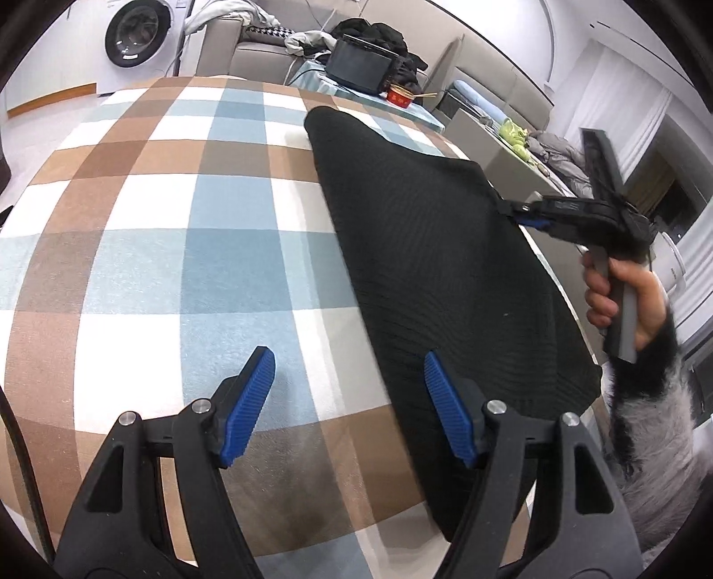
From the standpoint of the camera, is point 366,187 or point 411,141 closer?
point 366,187

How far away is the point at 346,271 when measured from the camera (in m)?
0.206

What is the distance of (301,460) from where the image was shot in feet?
0.385

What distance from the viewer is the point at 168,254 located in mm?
157

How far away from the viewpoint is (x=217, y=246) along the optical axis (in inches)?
6.97

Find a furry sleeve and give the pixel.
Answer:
(645,401)

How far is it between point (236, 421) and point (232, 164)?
237 mm

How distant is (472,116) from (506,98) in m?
3.031

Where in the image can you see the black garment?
(424,249)

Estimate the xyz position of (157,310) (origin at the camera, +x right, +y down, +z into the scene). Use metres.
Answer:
(-0.111, 0.020, 0.133)

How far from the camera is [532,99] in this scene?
107.22 inches

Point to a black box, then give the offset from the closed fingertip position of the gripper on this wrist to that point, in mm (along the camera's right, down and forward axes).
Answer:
[356,67], offset (49, -958, 812)

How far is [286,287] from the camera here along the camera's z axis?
0.179 metres

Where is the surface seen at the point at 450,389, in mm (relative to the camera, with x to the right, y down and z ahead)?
(39, 41, 90)

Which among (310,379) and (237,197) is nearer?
(310,379)

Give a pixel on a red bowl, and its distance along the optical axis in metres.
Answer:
(398, 95), 1.090 metres

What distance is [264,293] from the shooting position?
17.0 centimetres

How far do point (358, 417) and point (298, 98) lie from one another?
49.7 centimetres

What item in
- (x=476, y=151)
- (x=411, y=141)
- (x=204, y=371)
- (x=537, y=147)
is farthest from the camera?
(x=537, y=147)

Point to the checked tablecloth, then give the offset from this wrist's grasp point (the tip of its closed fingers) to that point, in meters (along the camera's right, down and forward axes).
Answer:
(147,249), offset (-0.135, -0.054, 0.021)

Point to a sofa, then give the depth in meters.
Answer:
(253, 53), 1.259 meters

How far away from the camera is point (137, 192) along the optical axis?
0.172m

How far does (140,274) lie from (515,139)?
1.399 m
